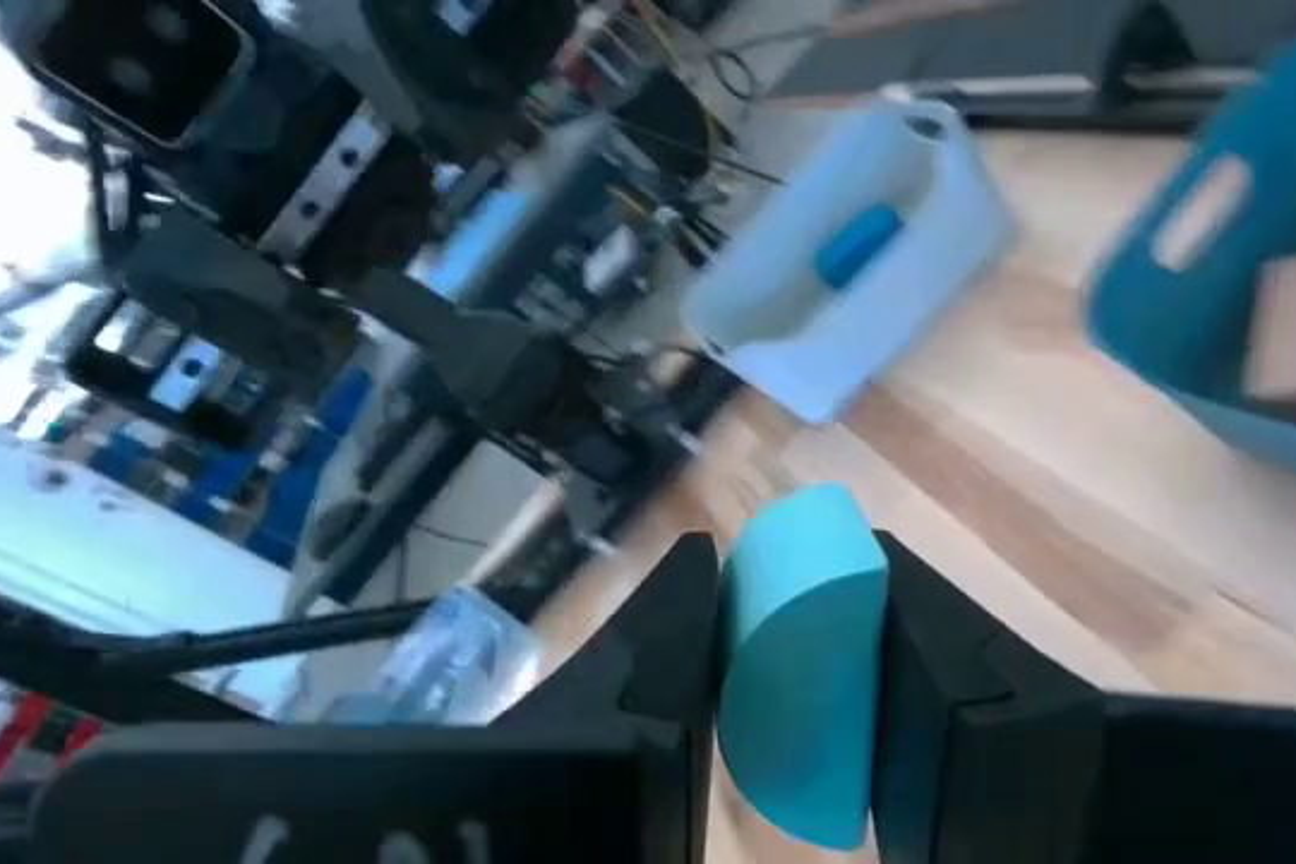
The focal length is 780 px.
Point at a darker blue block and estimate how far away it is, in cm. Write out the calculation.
Pixel: (858, 246)
Opposite edges: (821, 277), (892, 206)
Apparent span = √((892 - 821)² + (277 - 206)²) = 100 px
Physical span ≈ 6.7 cm
Depth = focal length · physical span / apparent span = 780 · 6.7 / 100 = 52.3 cm
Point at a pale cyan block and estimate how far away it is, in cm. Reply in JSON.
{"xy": [805, 646], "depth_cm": 8.1}
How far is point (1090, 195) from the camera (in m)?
0.436
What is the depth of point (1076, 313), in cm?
39.3
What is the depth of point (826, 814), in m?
0.085
